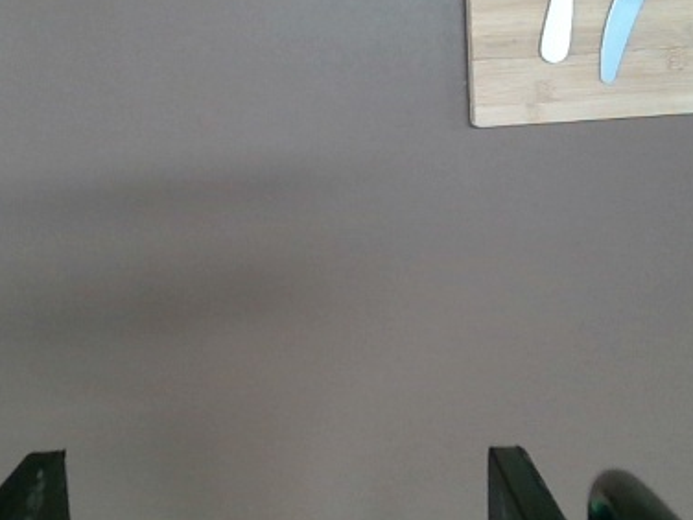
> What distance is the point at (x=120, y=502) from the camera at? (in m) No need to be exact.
0.67 m
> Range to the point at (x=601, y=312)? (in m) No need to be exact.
0.64 m
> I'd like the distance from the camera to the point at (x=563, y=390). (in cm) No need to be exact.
66 cm
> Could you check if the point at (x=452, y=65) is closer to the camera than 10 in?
Nope
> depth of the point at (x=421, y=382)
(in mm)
652 mm
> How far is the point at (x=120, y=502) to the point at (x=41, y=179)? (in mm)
306 mm
